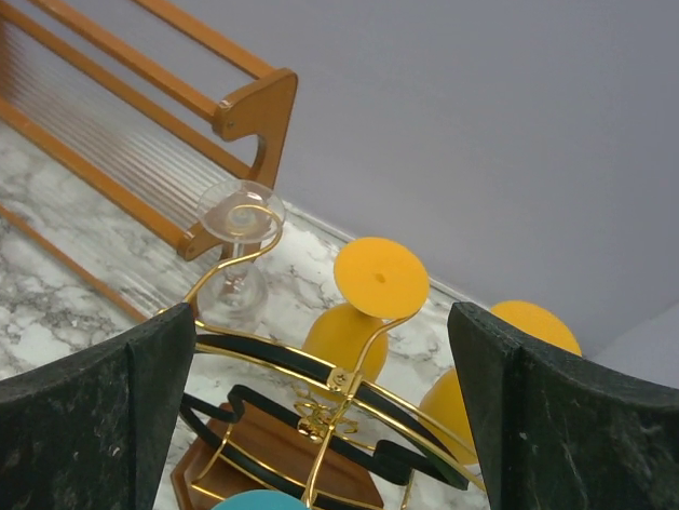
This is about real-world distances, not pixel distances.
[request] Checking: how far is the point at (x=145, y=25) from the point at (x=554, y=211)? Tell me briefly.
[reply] Roughly 52.9 cm in a straight line.
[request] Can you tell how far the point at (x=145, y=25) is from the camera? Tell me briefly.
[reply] Looks like 43.0 cm.
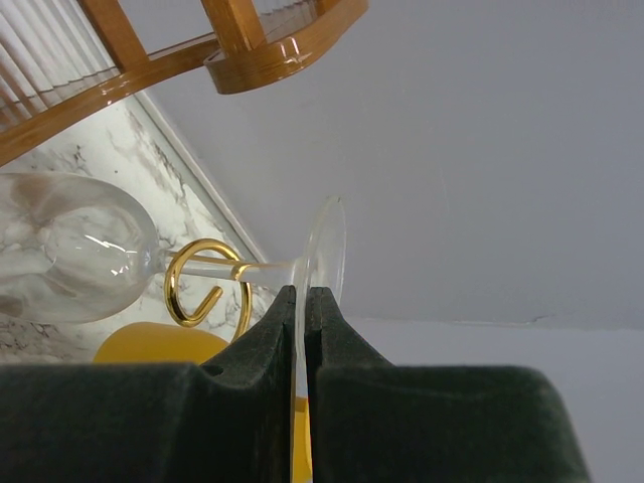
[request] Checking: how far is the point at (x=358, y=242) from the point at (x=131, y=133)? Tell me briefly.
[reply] Roughly 31.9 cm in a straight line.
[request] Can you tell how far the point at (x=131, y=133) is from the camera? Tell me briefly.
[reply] Looks like 42.6 cm.
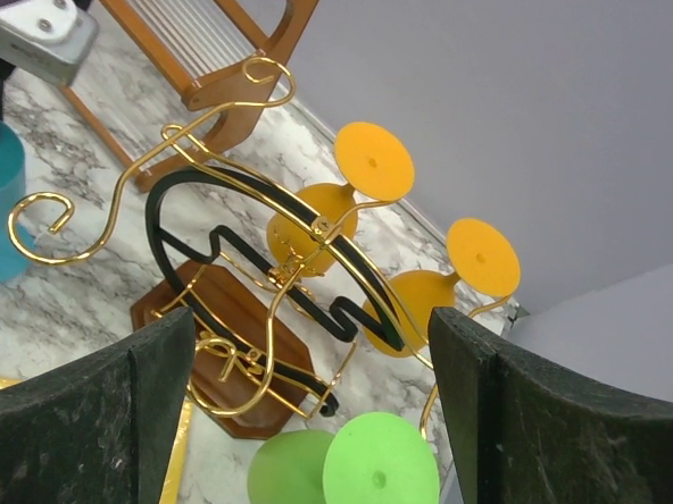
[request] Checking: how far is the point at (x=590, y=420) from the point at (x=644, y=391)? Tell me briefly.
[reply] Roughly 56.4 cm in a straight line.
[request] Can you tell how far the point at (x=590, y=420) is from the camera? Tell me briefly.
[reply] Looks like 6.0 cm.
